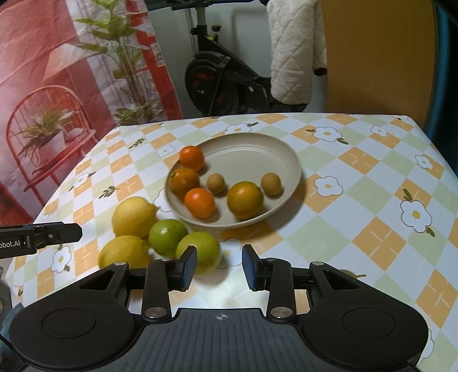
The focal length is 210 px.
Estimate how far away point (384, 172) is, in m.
0.257
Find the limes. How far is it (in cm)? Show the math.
Pixel: (169, 237)
Edges: (157, 253), (175, 219)
Apparent size = sqrt((175 - 157)^2 + (253 - 219)^2) = 38 px
Real size: about 4.4 cm
Depth = focal length * real size / apparent size = 210 * 4.4 / 38 = 24.3 cm
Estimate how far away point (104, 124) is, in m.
0.903
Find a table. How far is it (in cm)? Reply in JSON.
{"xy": [372, 172], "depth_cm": 26.4}
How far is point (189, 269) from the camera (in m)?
0.111
